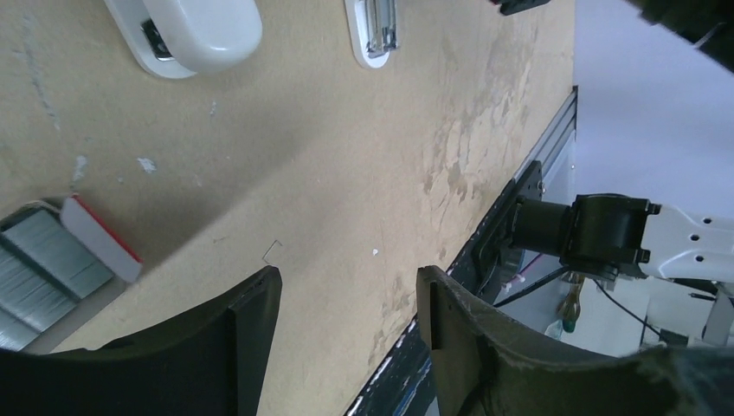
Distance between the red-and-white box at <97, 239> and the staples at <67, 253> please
Around 9 millimeters, point to point.

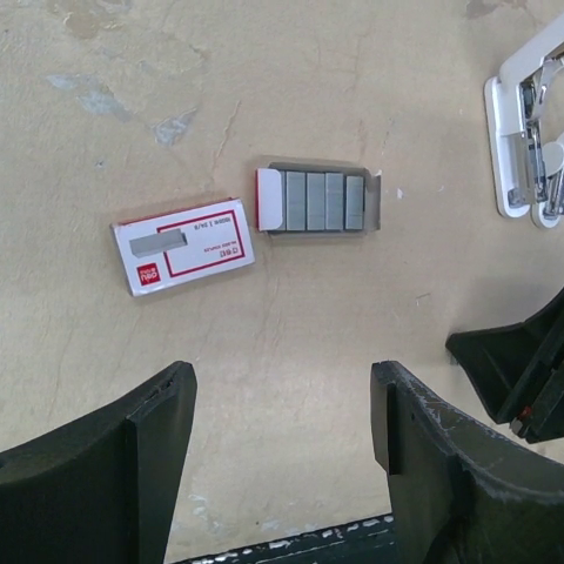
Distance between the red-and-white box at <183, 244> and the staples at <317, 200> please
Around 89 millimeters, point to point.

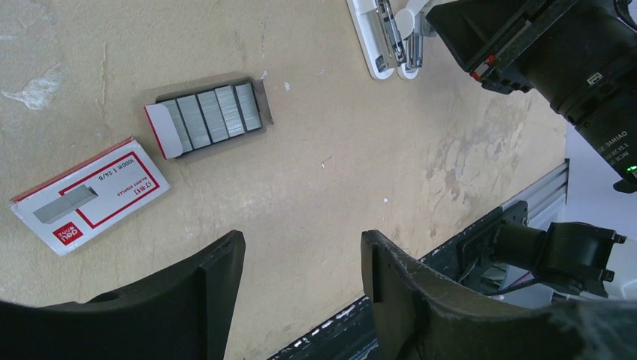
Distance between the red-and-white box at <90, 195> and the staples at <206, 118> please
Around 84 millimeters, point to point.

